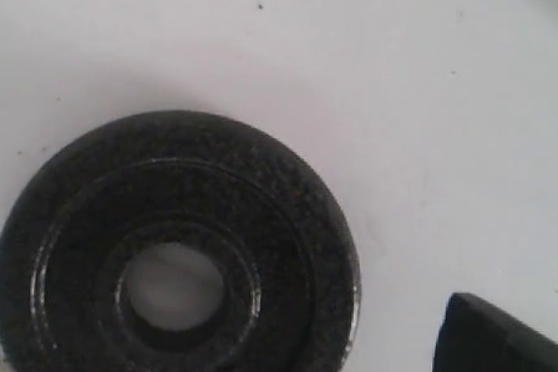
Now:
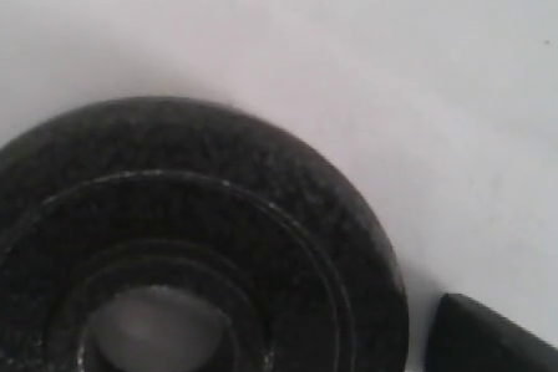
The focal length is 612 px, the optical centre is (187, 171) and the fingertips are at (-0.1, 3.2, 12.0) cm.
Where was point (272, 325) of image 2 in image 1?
[257, 276]
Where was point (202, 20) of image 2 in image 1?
[209, 59]
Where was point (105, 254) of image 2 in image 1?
[137, 220]
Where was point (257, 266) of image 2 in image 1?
[246, 231]
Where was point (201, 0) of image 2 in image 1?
[208, 45]
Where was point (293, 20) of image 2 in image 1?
[273, 58]
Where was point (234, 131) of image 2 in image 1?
[228, 130]
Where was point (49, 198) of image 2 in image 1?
[99, 178]
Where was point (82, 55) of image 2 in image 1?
[123, 84]
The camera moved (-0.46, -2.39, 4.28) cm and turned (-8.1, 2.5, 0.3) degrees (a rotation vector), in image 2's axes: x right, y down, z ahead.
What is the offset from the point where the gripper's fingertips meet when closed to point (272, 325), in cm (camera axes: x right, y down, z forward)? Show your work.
Same point in image 1: (257, 276)
Lens distortion: small
With the camera's turn undone = (257, 276) rotated by (8.1, -2.5, -0.3) degrees = (230, 188)
Parallax in y = 188 - 325 = -137 px
Pixels from centre = 188 - 171 = 17 px
Depth = (focal length * move down - pixels from centre * move ahead) / parallax = (612 * (-2.39) - 17 * 4.28) / (-137) = (-1462.68 - 72.76) / (-137) = -1535.44 / (-137) = 11.2 cm
Right of the camera = (x - centre x) * depth / focal length = (272 - 187) * 11.2 / 612 = 1.6 cm
Down from the camera = (y - centre y) * depth / focal length = (325 - 171) * 11.2 / 612 = 2.8 cm
Offset = (right, down, depth) - fingertips = (1.6, 2.8, 11.2) - (-0.1, 3.2, 12.0) = (1.7, -0.4, -0.8) cm
Between the fingers? yes
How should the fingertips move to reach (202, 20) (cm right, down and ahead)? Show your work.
Same point in image 1: (209, 59)
Lens distortion: small
With the camera's turn undone = (209, 59) rotated by (8.1, -2.5, -0.3) degrees = (182, -33)
Parallax in y = -33 - 20 = -53 px
Pixels from centre = -33 - 171 = -204 px
Depth = (focal length * move down - pixels from centre * move ahead) / parallax = (612 * (-2.39) - (-204) * 4.28) / (-53) = (-1462.68 - (-873.12)) / (-53) = -589.56 / (-53) = 11.1 cm
Right of the camera = (x - centre x) * depth / focal length = (202 - 187) * 11.1 / 612 = 0.3 cm
Down from the camera = (y - centre y) * depth / focal length = (20 - 171) * 11.1 / 612 = -2.7 cm
Offset = (right, down, depth) - fingertips = (0.3, -2.7, 11.1) - (-0.1, 3.2, 12.0) = (0.4, -5.9, -0.9) cm
Between the fingers? no
